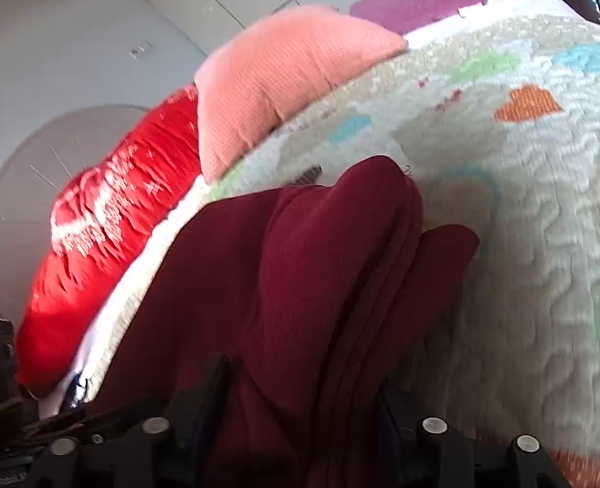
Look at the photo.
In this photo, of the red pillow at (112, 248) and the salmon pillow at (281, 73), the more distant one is the red pillow.
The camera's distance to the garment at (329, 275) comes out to 0.116m.
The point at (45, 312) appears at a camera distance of 0.519m.
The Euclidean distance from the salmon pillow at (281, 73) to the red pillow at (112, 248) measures 0.468m.
